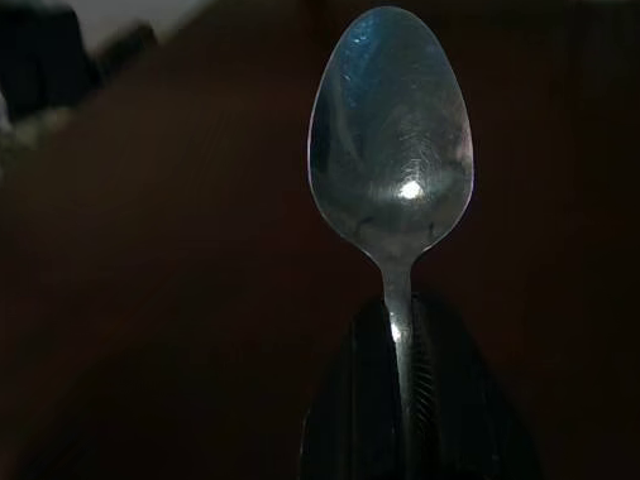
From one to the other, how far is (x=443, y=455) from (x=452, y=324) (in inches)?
0.81

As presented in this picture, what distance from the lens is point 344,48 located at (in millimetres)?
130

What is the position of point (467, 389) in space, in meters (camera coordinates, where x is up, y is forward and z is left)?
(-0.022, 0.074, -0.021)

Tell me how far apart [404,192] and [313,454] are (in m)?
0.060

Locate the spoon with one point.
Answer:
[391,138]

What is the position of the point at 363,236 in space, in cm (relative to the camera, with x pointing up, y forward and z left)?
(0.1, 11.5, -1.0)

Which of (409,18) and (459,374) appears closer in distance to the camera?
(459,374)

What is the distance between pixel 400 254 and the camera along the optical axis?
11.0cm

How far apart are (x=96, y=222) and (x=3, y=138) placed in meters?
0.847

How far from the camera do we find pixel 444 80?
0.423ft

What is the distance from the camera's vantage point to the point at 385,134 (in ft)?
0.399

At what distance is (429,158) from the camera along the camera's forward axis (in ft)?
0.386

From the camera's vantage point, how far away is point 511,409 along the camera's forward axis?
73mm

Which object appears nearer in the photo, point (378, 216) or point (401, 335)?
point (401, 335)

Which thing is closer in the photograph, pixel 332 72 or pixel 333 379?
pixel 333 379

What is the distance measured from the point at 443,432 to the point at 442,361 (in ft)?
0.033

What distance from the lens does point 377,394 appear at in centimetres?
7.7

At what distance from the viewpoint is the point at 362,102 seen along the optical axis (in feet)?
0.411
